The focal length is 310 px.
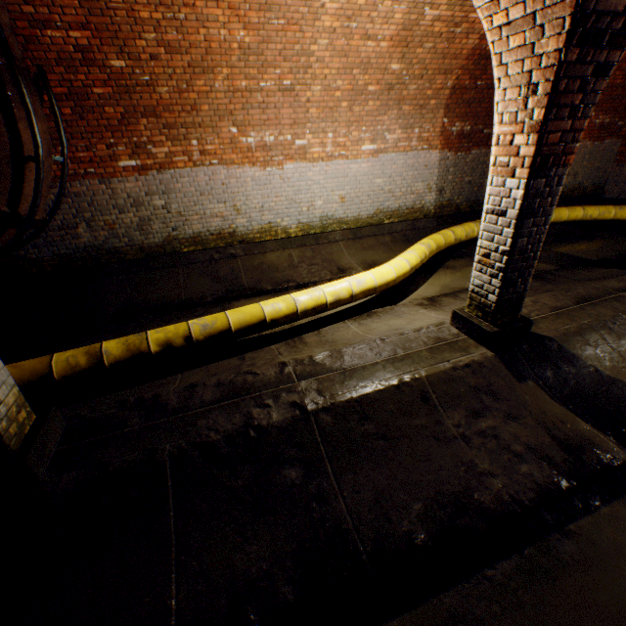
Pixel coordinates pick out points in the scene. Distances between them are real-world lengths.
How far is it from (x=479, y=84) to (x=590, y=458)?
7978 millimetres

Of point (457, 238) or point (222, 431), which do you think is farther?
point (457, 238)

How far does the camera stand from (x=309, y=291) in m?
4.67

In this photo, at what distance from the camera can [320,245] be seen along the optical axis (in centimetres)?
763

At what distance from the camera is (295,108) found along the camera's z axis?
6.25 m

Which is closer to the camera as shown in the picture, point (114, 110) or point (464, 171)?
point (114, 110)

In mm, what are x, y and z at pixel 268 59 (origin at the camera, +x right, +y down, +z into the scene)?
(-779, -4441, 5477)

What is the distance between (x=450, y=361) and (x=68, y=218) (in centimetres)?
701

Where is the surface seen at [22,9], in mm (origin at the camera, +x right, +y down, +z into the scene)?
(-3788, -3953, 4074)

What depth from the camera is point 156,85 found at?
208 inches

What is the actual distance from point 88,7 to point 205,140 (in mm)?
2212

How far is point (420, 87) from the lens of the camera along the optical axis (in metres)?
6.77

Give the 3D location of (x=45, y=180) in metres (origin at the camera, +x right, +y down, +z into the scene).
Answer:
(-4.07, -2.02, 4.76)

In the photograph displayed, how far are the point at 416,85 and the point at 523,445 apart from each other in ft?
23.6

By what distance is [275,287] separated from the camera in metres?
6.40

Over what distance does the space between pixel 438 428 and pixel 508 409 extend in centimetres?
81

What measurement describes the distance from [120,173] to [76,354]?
3.98 meters

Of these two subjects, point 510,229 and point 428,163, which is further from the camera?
point 428,163

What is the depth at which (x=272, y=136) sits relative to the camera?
21.0 ft

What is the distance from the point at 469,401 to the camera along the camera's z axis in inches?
125

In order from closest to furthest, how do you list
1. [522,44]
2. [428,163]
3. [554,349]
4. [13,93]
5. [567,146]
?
[522,44]
[567,146]
[554,349]
[13,93]
[428,163]

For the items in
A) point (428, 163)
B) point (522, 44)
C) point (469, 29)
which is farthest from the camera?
point (428, 163)

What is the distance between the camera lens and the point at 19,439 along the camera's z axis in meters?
2.45
